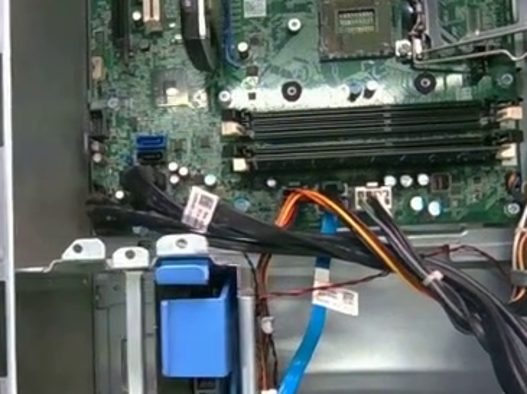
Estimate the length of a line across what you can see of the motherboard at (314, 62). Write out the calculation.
Real size: about 24.4 cm
Opposite edges: (91, 62), (517, 62)
Size in pixels = 517 - 91 = 426 px
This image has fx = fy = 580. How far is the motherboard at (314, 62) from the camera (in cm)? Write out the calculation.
Distance from the camera = focal length * real size / size in pixels = 580 * 24.4 / 426 = 33.2 cm
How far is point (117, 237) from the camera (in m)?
0.34
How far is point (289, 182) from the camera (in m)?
0.30
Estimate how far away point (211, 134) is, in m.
0.34
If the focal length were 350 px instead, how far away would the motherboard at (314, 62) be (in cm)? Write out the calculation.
Distance from the camera = focal length * real size / size in pixels = 350 * 24.4 / 426 = 20.0 cm
